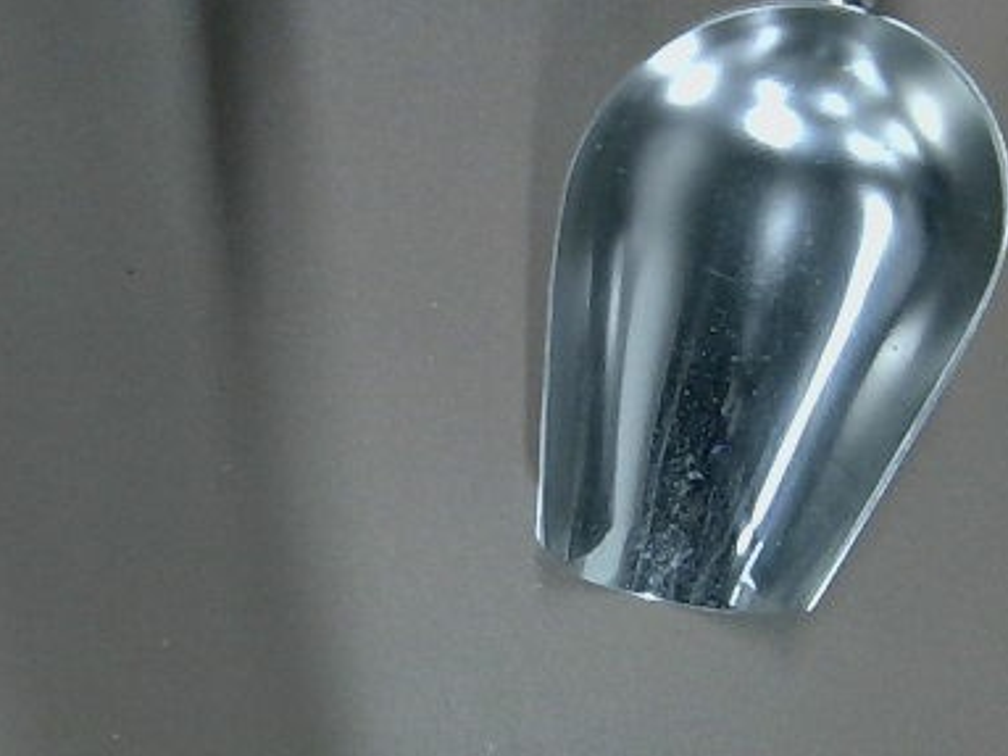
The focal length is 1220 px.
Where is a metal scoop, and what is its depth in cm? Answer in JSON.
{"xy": [764, 312], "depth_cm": 28.1}
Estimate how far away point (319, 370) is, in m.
0.311
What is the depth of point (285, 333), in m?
0.310
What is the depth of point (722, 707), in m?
0.320
